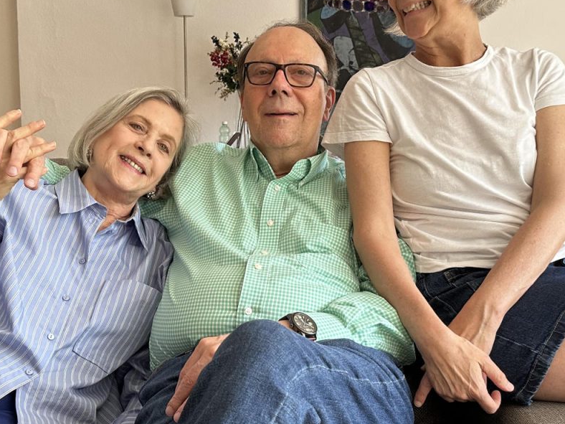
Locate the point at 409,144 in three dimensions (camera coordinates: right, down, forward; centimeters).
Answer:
(24, -13, 166)

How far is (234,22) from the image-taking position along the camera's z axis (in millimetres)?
5466

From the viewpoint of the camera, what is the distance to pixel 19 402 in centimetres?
145

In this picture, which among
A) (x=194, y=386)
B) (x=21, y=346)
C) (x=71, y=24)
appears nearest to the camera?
(x=194, y=386)

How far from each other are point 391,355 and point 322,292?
0.55 feet

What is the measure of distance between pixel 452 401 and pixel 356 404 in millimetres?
335

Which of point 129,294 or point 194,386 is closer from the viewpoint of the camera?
point 194,386

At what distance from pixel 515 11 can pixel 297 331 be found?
454 centimetres

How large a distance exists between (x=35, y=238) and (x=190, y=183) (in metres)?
0.34

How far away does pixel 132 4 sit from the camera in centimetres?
546

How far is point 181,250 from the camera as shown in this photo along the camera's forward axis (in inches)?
66.6

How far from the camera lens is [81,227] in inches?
64.3

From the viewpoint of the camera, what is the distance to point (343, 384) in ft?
4.03

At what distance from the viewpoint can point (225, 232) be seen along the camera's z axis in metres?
1.65

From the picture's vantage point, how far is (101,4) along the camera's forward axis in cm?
547

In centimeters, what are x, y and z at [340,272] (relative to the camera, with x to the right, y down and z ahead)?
(11, 11, 161)

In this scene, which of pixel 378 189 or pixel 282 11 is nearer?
pixel 378 189

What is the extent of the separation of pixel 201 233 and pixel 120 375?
0.31 metres

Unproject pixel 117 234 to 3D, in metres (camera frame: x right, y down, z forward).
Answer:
(-0.32, 0.04, 1.68)

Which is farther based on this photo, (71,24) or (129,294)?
(71,24)

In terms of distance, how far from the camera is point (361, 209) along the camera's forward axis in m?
1.61

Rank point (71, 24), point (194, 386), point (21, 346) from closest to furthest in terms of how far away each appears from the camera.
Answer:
point (194, 386)
point (21, 346)
point (71, 24)

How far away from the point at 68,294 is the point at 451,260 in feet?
2.33
